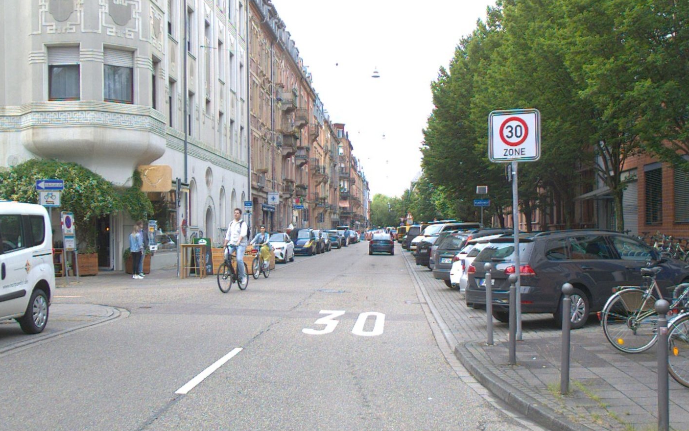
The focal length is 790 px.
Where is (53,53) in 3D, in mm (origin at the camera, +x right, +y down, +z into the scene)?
(-9520, -5045, 25662)

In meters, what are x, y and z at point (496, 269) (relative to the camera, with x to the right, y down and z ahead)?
(2.41, 0.82, 12.62)

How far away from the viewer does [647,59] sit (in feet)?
59.7

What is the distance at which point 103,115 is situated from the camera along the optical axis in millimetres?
25531

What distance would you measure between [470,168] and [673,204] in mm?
20620

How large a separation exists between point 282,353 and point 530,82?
19329 mm

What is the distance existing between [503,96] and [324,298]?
12.8 m

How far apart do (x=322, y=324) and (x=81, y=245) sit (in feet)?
50.2

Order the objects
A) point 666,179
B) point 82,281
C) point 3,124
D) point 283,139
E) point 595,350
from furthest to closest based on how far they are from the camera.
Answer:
point 283,139
point 666,179
point 3,124
point 82,281
point 595,350

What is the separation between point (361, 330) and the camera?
12.6m

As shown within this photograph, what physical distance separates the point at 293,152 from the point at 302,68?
16.1 metres

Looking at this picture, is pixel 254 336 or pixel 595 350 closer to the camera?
pixel 595 350

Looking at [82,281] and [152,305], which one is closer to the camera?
[152,305]

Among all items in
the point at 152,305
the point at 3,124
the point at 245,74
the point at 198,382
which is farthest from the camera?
the point at 245,74

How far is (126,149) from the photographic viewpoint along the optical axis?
2612cm

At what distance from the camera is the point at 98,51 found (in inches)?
1003

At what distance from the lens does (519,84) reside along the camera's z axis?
2699cm

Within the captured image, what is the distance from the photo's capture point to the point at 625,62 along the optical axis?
66.5ft

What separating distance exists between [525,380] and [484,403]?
2.22ft

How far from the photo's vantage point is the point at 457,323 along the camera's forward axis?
13.6 m

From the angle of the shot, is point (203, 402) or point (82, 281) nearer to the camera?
point (203, 402)

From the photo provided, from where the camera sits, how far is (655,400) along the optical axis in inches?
259

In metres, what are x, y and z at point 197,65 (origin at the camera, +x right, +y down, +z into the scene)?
(-6.84, -6.64, 36.63)
